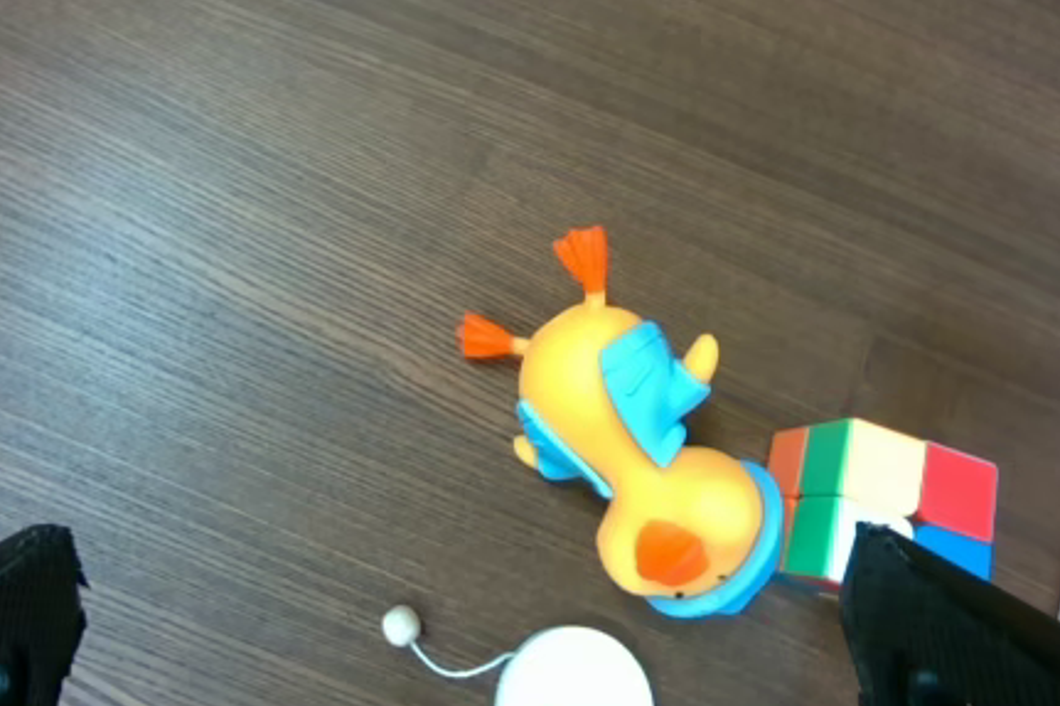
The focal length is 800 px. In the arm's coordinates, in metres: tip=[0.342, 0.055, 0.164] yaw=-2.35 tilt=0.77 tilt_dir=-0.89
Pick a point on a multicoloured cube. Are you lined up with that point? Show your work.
Multicoloured cube: at (862, 475)
Where the gripper would land if lowered straight down: (400, 547)
Error right in the picture ≈ 0.135 m
Error up in the picture ≈ 0.021 m
Picture right, in the arm's axes = (cos(yaw), sin(yaw)) = (cos(-2.35), sin(-2.35)) = (-0.703, -0.711)
Picture up, in the arm's axes = (-sin(yaw), cos(yaw)) = (0.711, -0.703)
Move = error right × picture right + error up × picture up = 0.135 × (-0.703, -0.711) + 0.021 × (0.711, -0.703) = (-0.080, -0.111) m
Target = tip + move = (0.342, 0.055) + (-0.080, -0.111) = (0.262, -0.056) m
Distance to move = √((-0.080)² + (-0.111)²) = 0.137 m
Lined up (within 0.02 m)? 0.137 ≥ 0.02, so no
